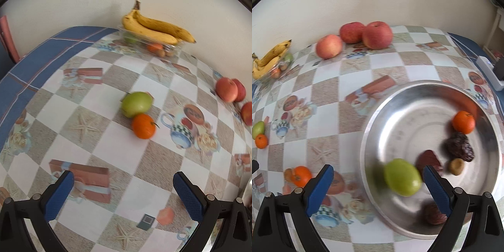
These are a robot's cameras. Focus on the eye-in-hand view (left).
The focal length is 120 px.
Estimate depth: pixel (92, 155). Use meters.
I'd say 0.159 m.
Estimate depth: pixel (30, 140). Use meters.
I'd say 0.154 m.
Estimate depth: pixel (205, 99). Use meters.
I'd say 0.227 m.
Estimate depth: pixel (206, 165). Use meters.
I'd say 0.169 m.
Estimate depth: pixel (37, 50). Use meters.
I'd say 0.276 m.
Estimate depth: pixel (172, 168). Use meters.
I'd say 0.163 m.
